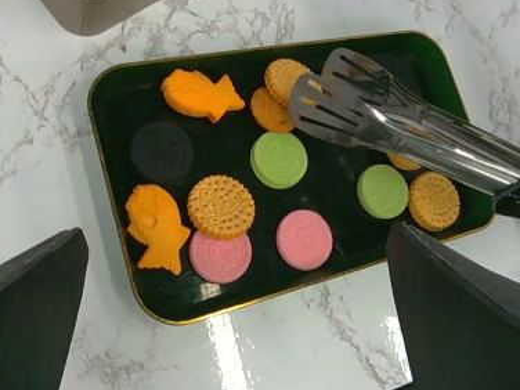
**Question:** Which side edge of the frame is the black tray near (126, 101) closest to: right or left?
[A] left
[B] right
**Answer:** A

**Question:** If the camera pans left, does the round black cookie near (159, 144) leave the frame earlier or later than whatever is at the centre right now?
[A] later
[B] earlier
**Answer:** A

